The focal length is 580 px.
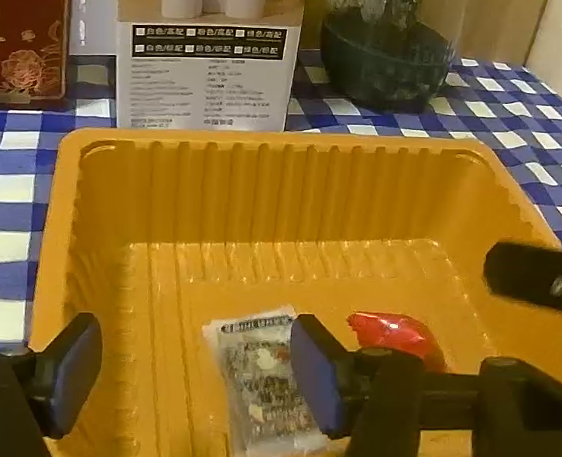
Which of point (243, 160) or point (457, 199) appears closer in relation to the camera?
point (243, 160)

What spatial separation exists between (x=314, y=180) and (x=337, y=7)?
21.5 cm

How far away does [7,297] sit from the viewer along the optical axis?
286 millimetres

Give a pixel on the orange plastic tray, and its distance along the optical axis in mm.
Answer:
(478,191), 365 mm

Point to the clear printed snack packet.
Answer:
(269, 393)

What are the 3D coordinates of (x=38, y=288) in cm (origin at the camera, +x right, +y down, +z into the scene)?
(-9.9, 2.6, 22.1)

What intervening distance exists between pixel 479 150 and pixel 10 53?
34.5cm

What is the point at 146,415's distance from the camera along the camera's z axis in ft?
0.848

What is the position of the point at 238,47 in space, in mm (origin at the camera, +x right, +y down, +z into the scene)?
(-29, -130, 402)

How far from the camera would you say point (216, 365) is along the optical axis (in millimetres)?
277

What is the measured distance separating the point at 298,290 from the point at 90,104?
23.9 cm

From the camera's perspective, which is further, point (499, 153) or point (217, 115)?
point (499, 153)

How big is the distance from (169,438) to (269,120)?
276mm

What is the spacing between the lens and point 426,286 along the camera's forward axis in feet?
1.186

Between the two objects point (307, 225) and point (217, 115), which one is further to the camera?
point (217, 115)

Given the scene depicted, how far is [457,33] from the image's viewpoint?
485 mm

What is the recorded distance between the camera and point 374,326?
276 millimetres

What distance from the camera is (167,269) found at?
0.332 m

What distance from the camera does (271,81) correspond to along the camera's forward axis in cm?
42.9
